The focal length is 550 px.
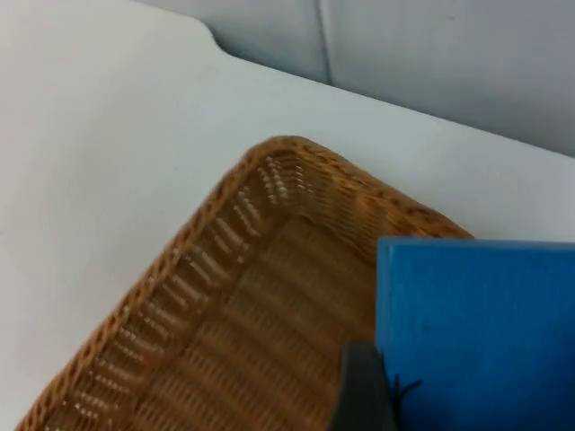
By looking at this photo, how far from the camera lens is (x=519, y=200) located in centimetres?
41.5

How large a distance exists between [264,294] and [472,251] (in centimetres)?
31.0

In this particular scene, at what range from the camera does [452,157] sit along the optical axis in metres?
0.438

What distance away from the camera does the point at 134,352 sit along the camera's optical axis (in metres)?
0.377

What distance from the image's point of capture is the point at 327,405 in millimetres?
366

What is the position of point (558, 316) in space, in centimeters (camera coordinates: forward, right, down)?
(10.0, 4.9, 1.6)

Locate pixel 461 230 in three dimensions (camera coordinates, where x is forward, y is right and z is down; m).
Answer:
(0.346, 0.110, 0.000)

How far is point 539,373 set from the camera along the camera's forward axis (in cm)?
9.8

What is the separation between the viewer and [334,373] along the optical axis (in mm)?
374

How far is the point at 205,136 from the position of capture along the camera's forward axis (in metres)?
0.488

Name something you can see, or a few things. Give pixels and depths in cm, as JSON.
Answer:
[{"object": "blue cube", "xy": [476, 323], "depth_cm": 9.9}]

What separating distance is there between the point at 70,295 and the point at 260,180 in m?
0.185

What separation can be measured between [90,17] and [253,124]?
0.235 meters

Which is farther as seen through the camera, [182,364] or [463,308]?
[182,364]

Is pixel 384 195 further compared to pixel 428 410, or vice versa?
pixel 384 195

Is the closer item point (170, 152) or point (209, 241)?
point (209, 241)

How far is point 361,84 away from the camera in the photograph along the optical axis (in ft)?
1.692

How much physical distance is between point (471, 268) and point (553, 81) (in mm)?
364
